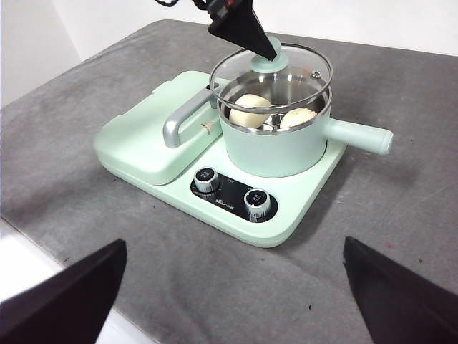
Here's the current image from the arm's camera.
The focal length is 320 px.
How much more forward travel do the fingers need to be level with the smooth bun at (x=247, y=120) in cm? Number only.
32.6

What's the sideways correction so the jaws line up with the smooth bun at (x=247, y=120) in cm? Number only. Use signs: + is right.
1.7

